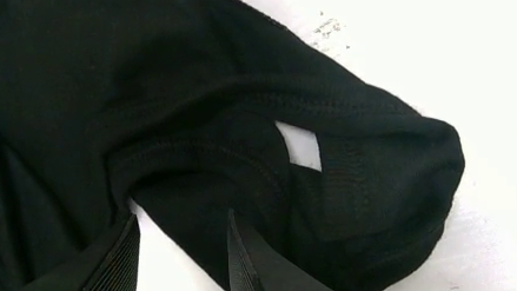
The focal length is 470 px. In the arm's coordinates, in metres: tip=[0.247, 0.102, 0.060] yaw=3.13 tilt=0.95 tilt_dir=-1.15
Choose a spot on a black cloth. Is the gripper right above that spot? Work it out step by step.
Black cloth: at (68, 78)
Going straight down, the gripper lands at: (227, 209)
Offset right in the picture ~ -0.072 m
Offset up in the picture ~ 0.054 m
Picture right, in the arm's axes = (cos(yaw), sin(yaw)) = (cos(3.13), sin(3.13)) = (-1.000, 0.012)
Picture up, in the arm's axes = (-sin(yaw), cos(yaw)) = (-0.012, -1.000)
Move = offset right * picture right + offset up * picture up = -0.072 * (-1.000, 0.012) + 0.054 * (-0.012, -1.000) = (0.071, -0.055) m
Goal = tip + move = (0.247, 0.102) + (0.071, -0.055) = (0.318, 0.047) m
Distance to move = sqrt(0.071**2 + (-0.055)**2) = 0.090 m
Lined up (within 0.02 m)? 0.090 >= 0.02, so no
